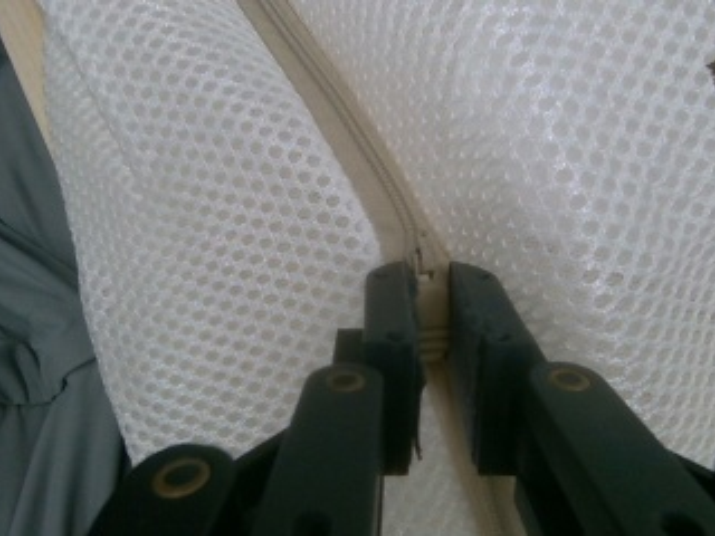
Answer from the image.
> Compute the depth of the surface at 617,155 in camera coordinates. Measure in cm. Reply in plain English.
Somewhere near 9.9 cm.
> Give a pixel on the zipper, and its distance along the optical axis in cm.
356,146, 9.9 cm
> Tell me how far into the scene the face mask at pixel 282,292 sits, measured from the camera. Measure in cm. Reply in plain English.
I don't see any face mask in this image.
